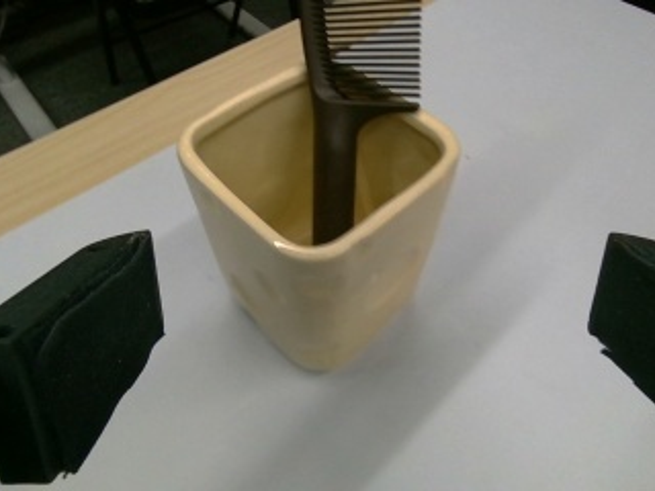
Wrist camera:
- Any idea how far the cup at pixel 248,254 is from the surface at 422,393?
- My estimate is 12 cm.
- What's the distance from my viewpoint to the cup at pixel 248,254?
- Somewhere near 16 cm.
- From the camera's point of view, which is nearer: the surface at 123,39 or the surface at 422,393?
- The surface at 422,393 is in front.
